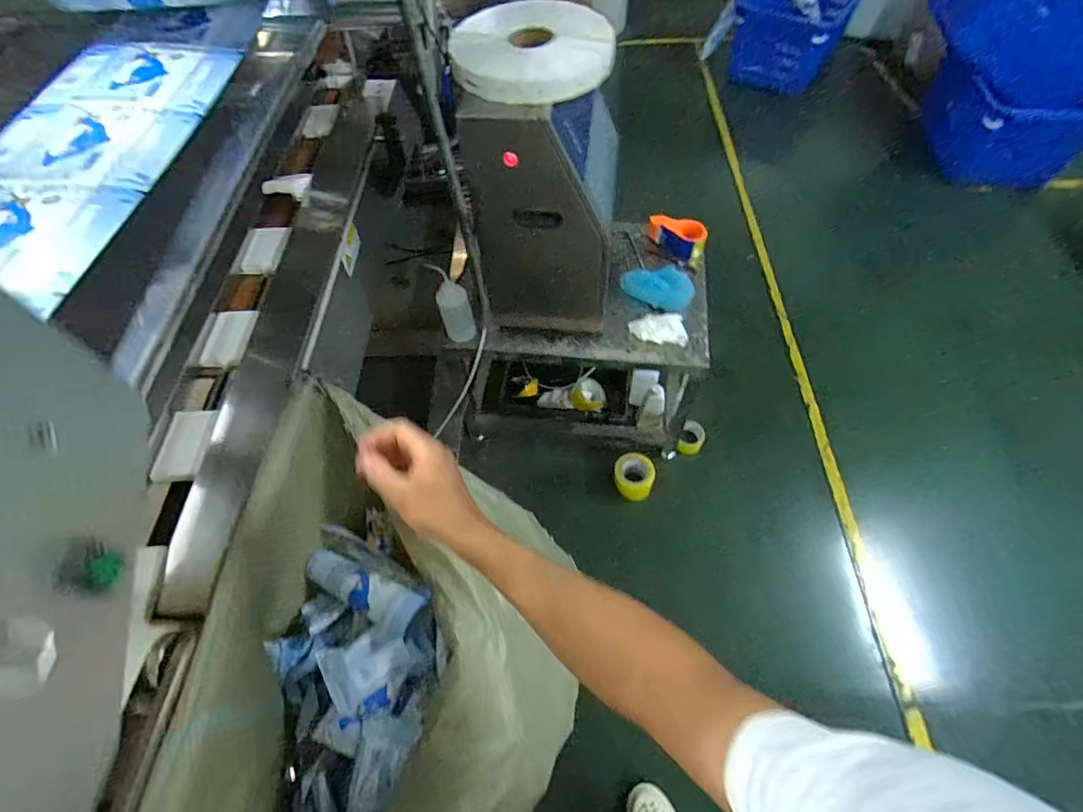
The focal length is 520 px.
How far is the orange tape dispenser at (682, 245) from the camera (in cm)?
146.4
